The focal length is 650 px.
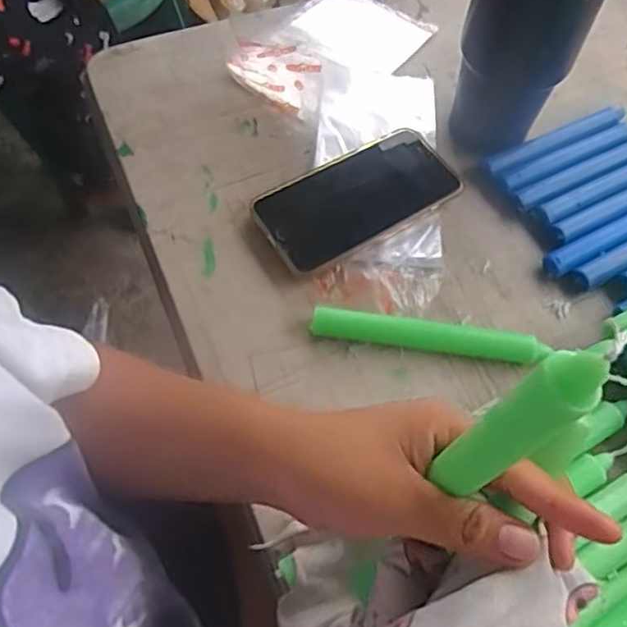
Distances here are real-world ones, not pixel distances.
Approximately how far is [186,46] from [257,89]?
0.295 ft

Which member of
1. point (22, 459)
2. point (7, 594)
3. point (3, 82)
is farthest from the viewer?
point (3, 82)

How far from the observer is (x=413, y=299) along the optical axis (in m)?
0.458

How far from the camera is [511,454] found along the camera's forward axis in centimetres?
23.3

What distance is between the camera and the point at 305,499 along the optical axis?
29.2cm

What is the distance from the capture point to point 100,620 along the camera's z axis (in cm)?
29.1

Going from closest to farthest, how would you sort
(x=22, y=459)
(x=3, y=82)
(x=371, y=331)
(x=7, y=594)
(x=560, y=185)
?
(x=7, y=594) < (x=22, y=459) < (x=371, y=331) < (x=560, y=185) < (x=3, y=82)

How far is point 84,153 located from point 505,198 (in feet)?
2.594

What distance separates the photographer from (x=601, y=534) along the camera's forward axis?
249 mm

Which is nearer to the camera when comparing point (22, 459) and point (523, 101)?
point (22, 459)

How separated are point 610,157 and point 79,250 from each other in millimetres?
1013

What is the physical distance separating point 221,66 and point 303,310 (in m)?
0.245

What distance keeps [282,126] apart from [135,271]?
809 mm

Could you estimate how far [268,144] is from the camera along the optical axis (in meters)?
0.524

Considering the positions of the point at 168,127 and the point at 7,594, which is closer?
the point at 7,594

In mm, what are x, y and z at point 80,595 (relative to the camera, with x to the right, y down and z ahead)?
(-90, 107, 285)

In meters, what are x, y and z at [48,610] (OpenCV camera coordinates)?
(-0.096, 0.106, 0.268)

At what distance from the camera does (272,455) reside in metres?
0.299

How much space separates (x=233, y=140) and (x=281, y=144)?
0.039m

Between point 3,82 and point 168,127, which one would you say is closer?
point 168,127

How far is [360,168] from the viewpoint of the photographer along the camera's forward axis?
49.9 cm

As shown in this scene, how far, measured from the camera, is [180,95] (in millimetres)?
541

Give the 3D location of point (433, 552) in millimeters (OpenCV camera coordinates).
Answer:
(52, 98, 292)
